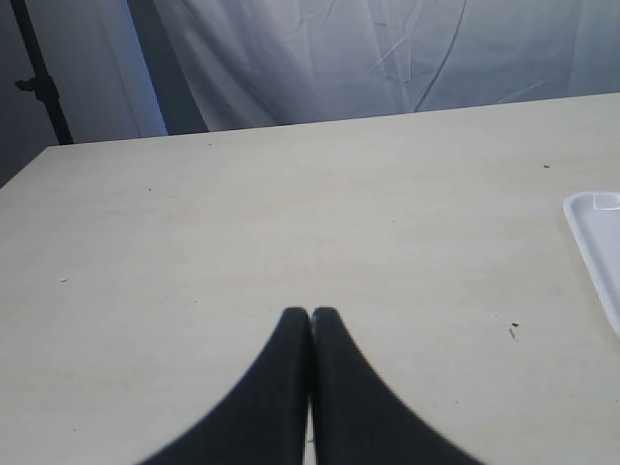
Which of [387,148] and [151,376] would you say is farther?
[387,148]

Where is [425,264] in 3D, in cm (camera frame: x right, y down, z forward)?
(9.3, 2.6, 39.7)

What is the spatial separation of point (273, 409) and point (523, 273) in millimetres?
345

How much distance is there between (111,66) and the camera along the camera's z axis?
3.336 ft

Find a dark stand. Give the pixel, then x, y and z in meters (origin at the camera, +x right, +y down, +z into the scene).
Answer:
(36, 83), at (-0.410, -0.223, 0.729)

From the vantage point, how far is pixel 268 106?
87.1 centimetres

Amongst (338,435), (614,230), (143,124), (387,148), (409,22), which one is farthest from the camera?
(143,124)

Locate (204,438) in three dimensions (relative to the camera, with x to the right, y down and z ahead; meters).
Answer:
(-0.014, 0.027, 0.067)

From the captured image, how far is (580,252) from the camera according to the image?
37.9 cm

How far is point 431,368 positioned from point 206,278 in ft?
0.65

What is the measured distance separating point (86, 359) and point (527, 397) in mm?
291

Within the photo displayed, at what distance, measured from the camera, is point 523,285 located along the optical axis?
367mm

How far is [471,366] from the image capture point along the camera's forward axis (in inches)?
12.34

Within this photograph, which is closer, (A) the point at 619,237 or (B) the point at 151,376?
(B) the point at 151,376

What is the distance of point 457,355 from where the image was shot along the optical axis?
322 millimetres

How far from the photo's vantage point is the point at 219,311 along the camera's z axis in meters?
0.38

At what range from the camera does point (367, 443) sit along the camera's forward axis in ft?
0.22

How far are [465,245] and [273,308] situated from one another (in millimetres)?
169
